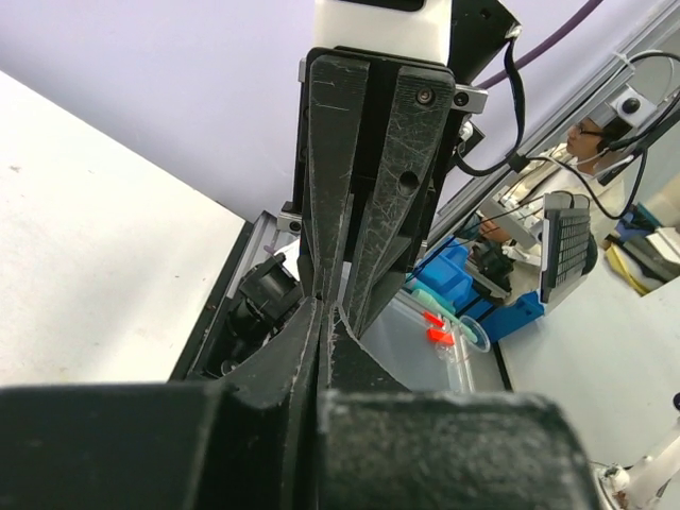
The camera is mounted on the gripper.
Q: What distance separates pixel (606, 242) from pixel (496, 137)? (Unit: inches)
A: 94.1 inches
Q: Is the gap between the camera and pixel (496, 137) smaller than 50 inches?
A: Yes
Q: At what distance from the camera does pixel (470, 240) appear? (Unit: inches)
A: 59.9 inches
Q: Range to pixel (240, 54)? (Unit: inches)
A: 26.7 inches
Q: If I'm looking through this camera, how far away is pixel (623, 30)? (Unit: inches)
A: 23.6 inches
